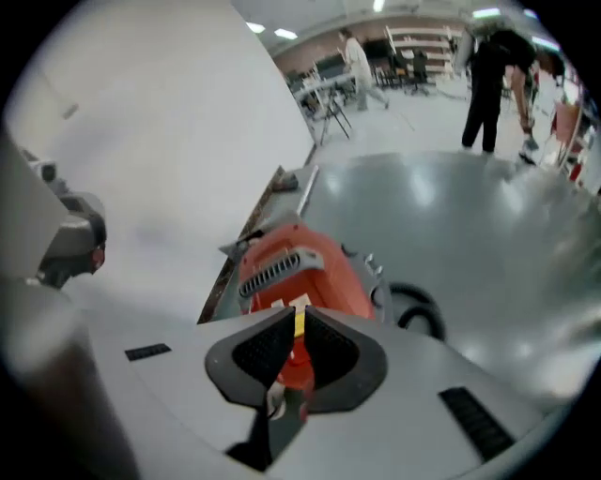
Distance, the pale slotted grille at [277, 266] to the surface at [271, 123] in centimetres?
Answer:
153.2 centimeters.
i need the depth for the pale slotted grille at [277, 266]
I need it in centimetres.
Answer:
18.4 centimeters.
i need the depth for the surface at [390, 276]
I need it in centimetres.
Answer:
51.2 centimeters.
Find the distance between the surface at [258, 156] and the camera. I need it in centimetres.
Answer:
107.4 centimeters.
For this image, determine the depth of the surface at [341, 139]. I need it in centimetres.
Answer:
186.1 centimeters.
How far do you reckon the surface at [403, 127] is from the surface at [258, 156] in centimetres?
Answer:
207.4 centimeters.
camera to the surface at [391, 247] distance pls
I need it in centimetres.
Answer:
56.9 centimeters.
Estimate, in the real 3D scene, the distance from the surface at [363, 310] to the surface at [390, 276]. I need it in centimetres.
Answer:
44.3 centimeters.
